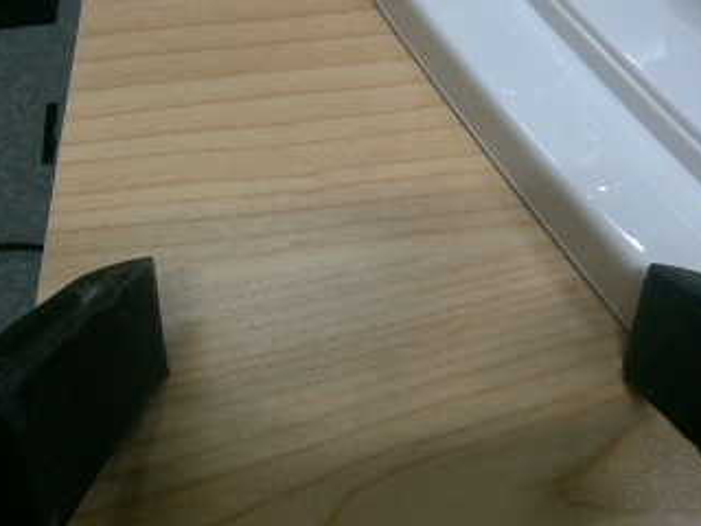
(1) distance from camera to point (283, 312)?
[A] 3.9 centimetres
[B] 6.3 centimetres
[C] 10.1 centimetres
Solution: C
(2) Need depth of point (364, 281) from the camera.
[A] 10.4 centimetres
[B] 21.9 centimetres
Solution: A
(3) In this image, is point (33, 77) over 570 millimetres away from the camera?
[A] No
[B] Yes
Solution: B
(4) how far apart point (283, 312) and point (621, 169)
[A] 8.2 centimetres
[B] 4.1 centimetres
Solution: A
